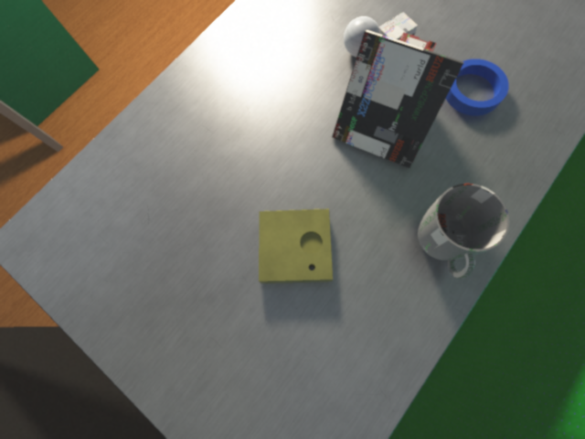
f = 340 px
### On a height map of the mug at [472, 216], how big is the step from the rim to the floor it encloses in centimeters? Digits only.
10.2

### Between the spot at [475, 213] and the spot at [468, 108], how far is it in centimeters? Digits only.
20.5

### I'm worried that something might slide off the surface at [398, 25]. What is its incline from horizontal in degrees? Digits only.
0

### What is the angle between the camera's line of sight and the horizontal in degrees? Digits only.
73

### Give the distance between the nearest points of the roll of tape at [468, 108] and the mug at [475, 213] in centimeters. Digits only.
18.9

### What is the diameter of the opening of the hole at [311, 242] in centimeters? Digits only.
3.5

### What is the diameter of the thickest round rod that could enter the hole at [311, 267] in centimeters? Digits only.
1.0

